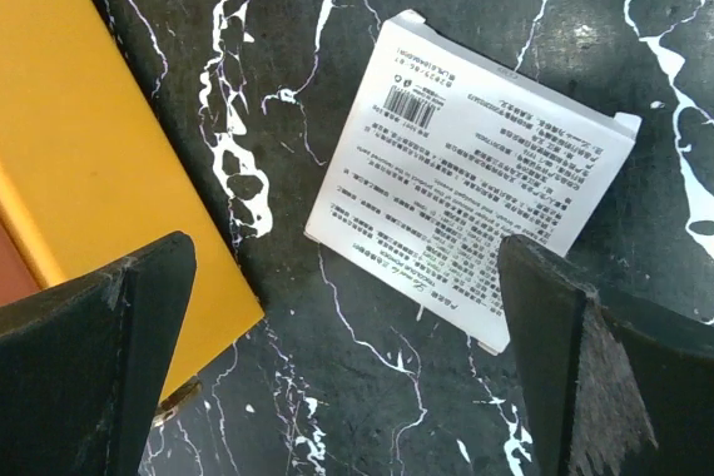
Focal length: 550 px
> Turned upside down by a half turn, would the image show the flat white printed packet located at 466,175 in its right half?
No.
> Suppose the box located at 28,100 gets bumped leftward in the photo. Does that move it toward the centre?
No.
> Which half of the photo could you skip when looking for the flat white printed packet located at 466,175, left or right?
Left.
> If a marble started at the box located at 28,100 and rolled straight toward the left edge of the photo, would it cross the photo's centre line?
No.
